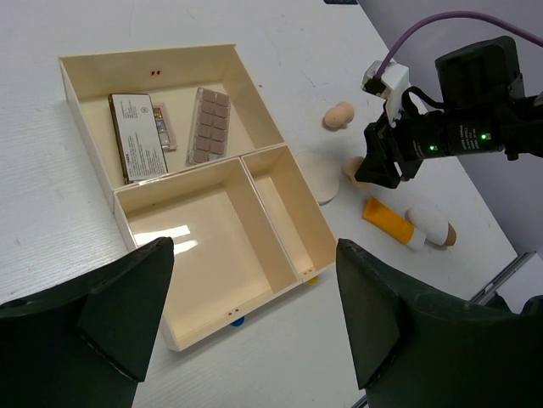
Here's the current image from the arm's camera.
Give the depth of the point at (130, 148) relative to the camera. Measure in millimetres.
399
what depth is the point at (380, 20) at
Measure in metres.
0.807
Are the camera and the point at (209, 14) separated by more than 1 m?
No
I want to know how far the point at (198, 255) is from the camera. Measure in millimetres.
411
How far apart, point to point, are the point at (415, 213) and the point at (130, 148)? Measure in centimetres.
46.9
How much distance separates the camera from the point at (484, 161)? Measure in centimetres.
72.1
